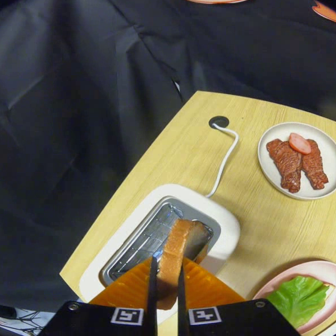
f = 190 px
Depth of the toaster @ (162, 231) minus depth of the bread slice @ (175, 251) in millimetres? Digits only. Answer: 83
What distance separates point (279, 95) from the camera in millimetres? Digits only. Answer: 593
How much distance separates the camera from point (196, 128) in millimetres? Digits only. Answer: 535
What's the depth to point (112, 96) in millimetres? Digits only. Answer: 834
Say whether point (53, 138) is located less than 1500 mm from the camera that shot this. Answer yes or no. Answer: yes
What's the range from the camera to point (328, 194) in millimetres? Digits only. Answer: 256
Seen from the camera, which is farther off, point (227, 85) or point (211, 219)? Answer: point (227, 85)
